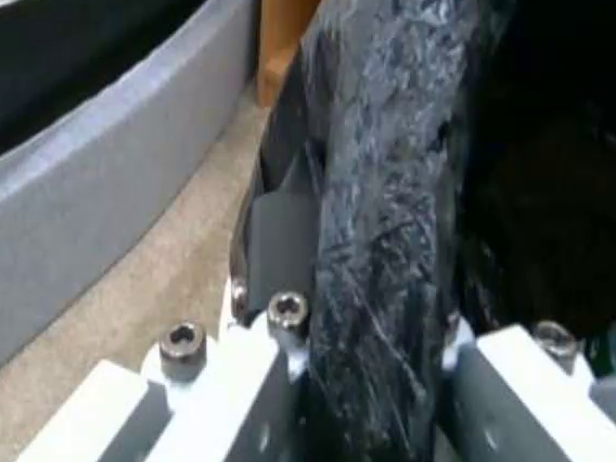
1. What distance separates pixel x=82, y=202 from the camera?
approximately 632 mm
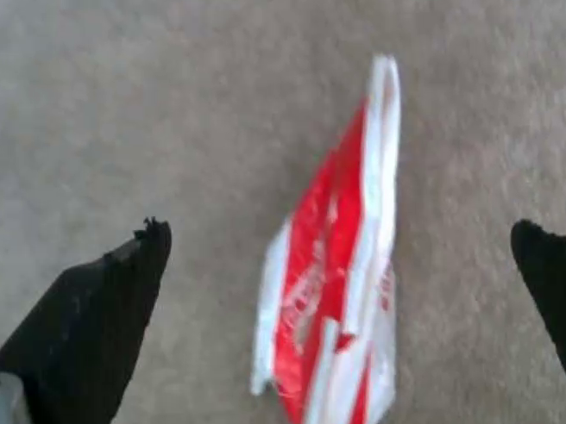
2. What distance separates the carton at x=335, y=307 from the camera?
approximately 176 mm
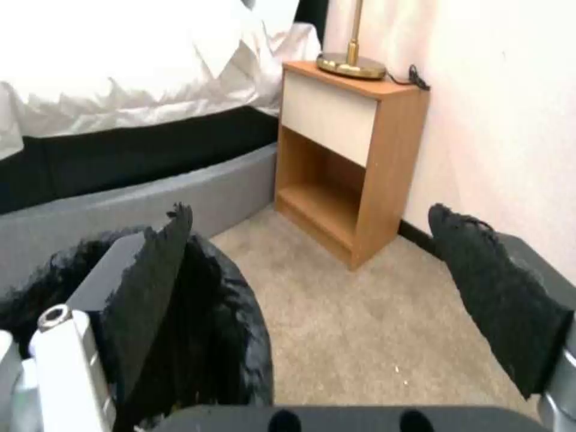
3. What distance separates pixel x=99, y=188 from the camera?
approximately 771 mm
